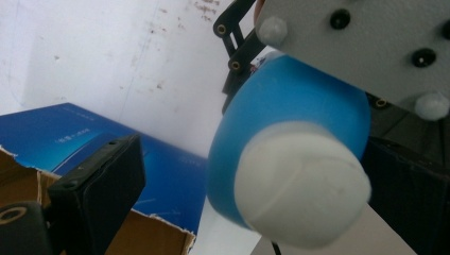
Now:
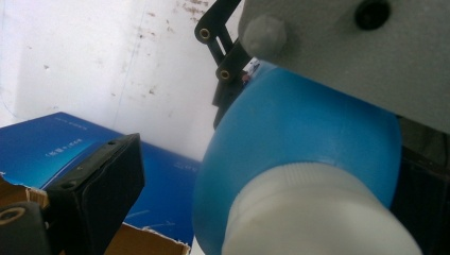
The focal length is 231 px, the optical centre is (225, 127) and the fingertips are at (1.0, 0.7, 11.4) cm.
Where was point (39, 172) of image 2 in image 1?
[50, 157]
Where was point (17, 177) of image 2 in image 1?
[29, 160]
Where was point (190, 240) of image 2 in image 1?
[195, 229]
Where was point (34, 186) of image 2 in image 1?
[45, 169]
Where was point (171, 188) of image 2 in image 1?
[176, 180]
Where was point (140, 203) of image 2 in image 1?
[147, 192]
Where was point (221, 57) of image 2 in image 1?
[233, 51]
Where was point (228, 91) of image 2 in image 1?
[237, 80]
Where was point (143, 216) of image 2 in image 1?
[150, 203]
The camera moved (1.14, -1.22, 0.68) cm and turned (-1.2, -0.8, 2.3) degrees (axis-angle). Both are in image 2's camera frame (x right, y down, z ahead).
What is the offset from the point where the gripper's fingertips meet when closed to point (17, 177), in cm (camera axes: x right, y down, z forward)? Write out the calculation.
In image 1: (29, 160)
Lens distortion: small
Corrected for the turn = (29, 160) rotated by (1.2, 0.8, -2.3) degrees = (36, 162)
Parallax in x = 36 - 17 = 19 px
Pixels from centre = 36 - 225 = -189 px
Depth = (focal length * move right - pixels from centre * move ahead) / parallax = (231 * 1.14 - (-189) * 0.68) / 19 = (263.34 - (-128.52)) / 19 = 391.86 / 19 = 20.6 cm
Right of the camera: about -18.7 cm
Down from the camera: about 4.5 cm
From the fingertips = (right, down, depth) - fingertips = (-18.7, 4.5, 20.6) - (1.0, 0.7, 11.4) = (-19.7, 3.8, 9.2) cm
Would closing now pinch that exact spot? no
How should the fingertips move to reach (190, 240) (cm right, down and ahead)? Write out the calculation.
In image 1: (195, 229)
Lens distortion: small
Corrected for the turn = (195, 229) rotated by (1.2, 0.8, -2.3) degrees = (203, 224)
Parallax in y = 224 - 240 = -16 px
Pixels from centre = 224 - 127 = 97 px
Depth = (focal length * move down - pixels from centre * move ahead) / parallax = (231 * (-1.22) - 97 * 0.68) / (-16) = (-281.82 - 65.96) / (-16) = -347.78 / (-16) = 21.7 cm
Right of the camera = (x - centre x) * depth / focal length = (190 - 225) * 21.7 / 231 = -3.3 cm
Down from the camera = (y - centre y) * depth / focal length = (240 - 127) * 21.7 / 231 = 10.6 cm
From the fingertips = (right, down, depth) - fingertips = (-3.3, 10.6, 21.7) - (1.0, 0.7, 11.4) = (-4.3, 9.9, 10.3) cm
Would closing now pinch that exact spot? no
